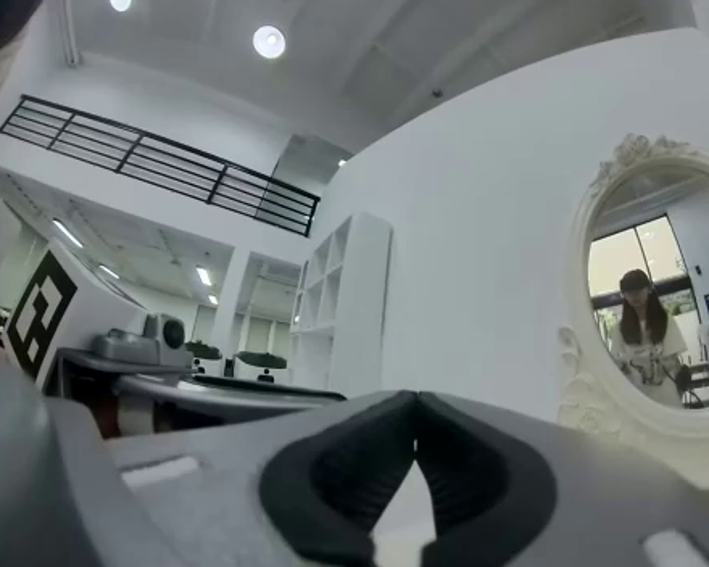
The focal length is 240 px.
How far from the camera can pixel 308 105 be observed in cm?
421.7

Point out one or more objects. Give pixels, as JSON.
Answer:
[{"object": "mirror", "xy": [684, 289]}]

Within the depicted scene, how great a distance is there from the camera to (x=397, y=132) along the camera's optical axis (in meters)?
1.89

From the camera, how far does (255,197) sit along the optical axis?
367.1cm

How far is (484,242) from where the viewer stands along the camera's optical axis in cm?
78.7

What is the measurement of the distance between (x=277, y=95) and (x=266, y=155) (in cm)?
118.1

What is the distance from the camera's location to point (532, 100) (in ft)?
2.25

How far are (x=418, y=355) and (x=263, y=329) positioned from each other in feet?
22.66

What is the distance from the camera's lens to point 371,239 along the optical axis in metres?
1.35

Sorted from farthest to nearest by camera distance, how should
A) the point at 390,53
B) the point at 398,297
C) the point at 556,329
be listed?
1. the point at 390,53
2. the point at 398,297
3. the point at 556,329

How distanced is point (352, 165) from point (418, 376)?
2.71 meters

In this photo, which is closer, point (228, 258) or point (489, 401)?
point (489, 401)

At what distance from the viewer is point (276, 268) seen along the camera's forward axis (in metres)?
3.81

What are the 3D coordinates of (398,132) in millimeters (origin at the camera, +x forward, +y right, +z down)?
(1874, 330, -1308)

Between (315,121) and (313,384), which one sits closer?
(313,384)

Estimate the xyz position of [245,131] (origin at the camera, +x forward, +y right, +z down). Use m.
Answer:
(4.128, -2.163, -2.772)

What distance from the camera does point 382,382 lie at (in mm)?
1120

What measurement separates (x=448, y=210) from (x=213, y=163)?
406.2cm
